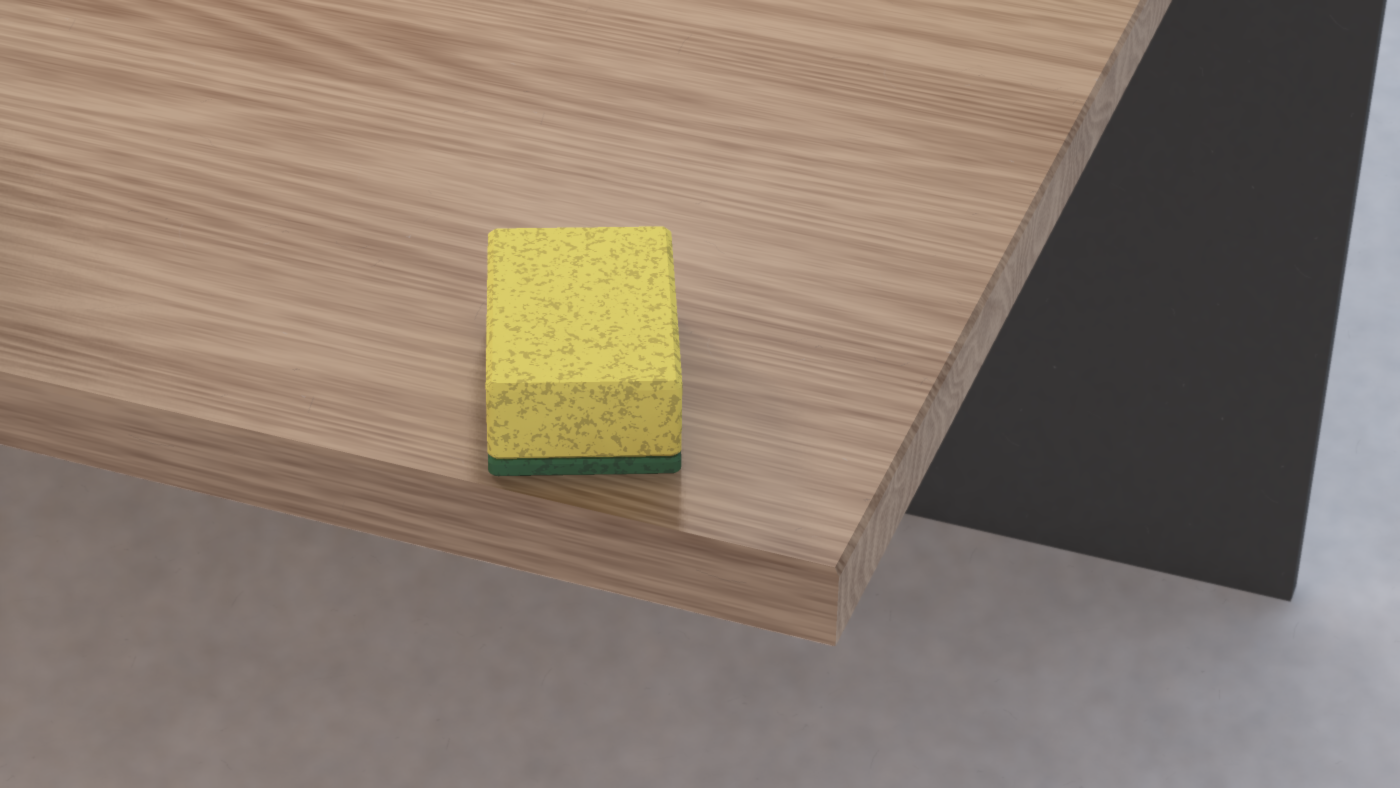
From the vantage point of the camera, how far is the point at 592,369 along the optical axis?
97.4 centimetres

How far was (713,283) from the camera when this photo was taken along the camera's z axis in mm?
1076

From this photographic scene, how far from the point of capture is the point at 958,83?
1.189m

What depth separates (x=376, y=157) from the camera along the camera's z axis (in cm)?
113.9

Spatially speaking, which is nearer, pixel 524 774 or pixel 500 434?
pixel 500 434

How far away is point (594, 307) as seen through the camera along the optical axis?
1.001 m

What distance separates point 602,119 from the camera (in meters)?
1.163

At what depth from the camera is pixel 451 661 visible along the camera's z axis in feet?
7.302

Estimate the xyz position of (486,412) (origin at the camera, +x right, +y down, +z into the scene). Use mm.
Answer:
(-65, 6, 974)

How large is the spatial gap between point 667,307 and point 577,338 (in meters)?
0.033

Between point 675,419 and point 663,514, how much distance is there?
29 millimetres

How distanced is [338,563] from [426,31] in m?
1.139

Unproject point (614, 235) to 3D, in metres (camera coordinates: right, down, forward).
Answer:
(-0.028, -0.051, 1.036)

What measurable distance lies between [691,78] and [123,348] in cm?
25.7

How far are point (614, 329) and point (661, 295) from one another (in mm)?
24

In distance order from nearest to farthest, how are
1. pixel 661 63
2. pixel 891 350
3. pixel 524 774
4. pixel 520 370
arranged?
pixel 520 370, pixel 891 350, pixel 661 63, pixel 524 774

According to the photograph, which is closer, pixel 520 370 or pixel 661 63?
pixel 520 370

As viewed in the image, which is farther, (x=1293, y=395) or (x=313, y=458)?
(x=1293, y=395)

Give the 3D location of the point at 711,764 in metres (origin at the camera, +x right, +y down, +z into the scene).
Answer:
(0.008, 0.247, 2.142)

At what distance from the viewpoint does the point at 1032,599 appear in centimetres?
229.1

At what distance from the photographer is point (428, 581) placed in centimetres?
229.8

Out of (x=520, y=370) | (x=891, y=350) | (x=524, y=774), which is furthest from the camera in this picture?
(x=524, y=774)

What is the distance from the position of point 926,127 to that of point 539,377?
9.82 inches
